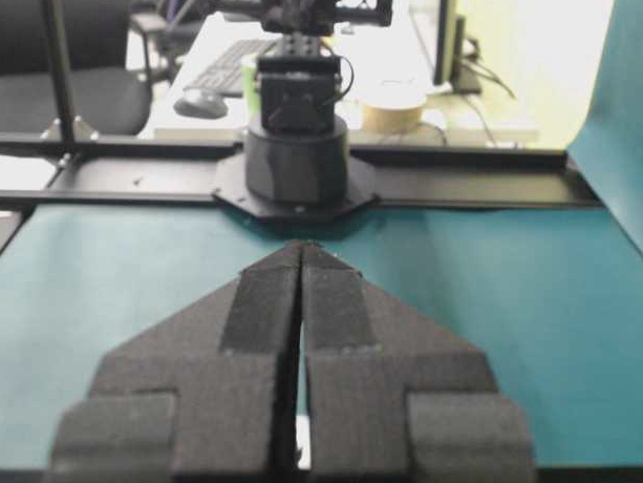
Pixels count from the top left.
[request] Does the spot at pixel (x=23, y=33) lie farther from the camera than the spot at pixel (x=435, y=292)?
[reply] Yes
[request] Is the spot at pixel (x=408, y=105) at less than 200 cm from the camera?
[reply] Yes
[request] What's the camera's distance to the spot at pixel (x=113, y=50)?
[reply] Approximately 215.8 cm
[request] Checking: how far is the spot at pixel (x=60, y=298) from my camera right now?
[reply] Approximately 63.3 cm
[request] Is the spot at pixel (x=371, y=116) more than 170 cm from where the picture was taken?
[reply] No
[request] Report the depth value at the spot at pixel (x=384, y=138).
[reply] Approximately 103.4 cm
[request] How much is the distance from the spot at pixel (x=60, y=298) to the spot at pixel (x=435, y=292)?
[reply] Approximately 35.5 cm
